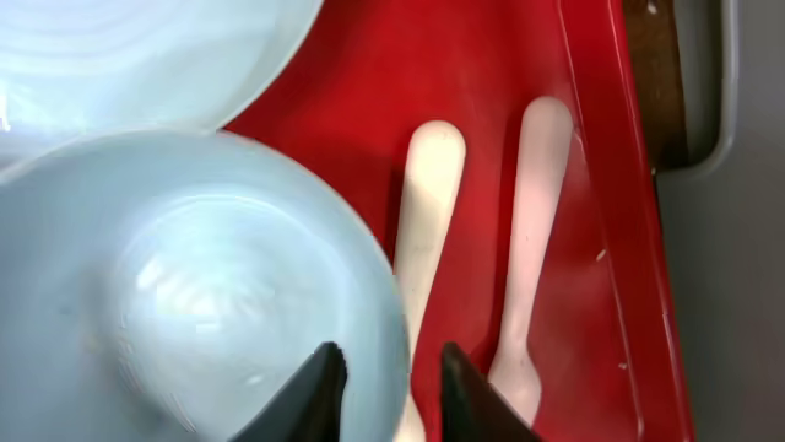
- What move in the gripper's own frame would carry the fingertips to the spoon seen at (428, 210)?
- Head 1.4 centimetres to the right, 0.9 centimetres up and 6.7 centimetres forward.
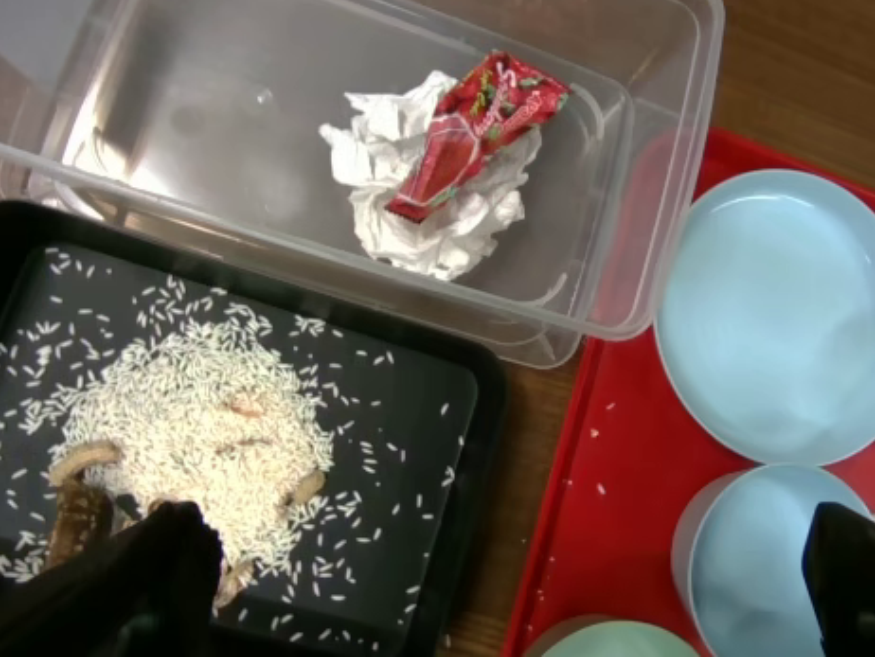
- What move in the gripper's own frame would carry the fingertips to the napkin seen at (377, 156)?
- Head 6.9 centimetres to the left, 0.8 centimetres up and 24.7 centimetres forward.
